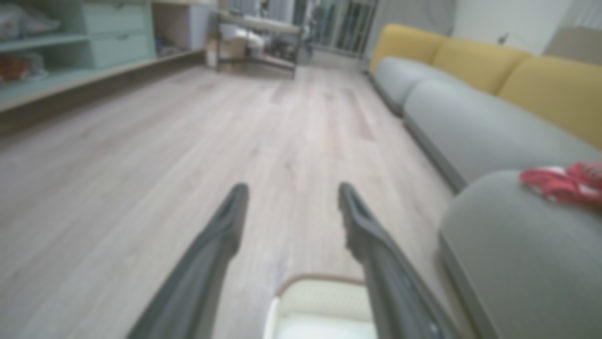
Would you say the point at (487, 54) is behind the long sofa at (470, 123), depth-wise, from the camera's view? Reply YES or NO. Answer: YES
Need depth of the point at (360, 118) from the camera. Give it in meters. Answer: 1.71 meters
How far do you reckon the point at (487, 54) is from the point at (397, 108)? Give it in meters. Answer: 0.82 meters
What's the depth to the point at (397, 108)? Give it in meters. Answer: 1.87 meters
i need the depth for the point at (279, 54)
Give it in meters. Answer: 3.17 meters
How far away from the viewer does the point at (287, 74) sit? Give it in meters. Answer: 2.48 meters
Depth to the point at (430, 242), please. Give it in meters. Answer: 0.78 meters
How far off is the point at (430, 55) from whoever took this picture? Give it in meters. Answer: 2.59 meters
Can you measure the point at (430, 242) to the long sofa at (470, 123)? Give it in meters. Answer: 0.61 meters
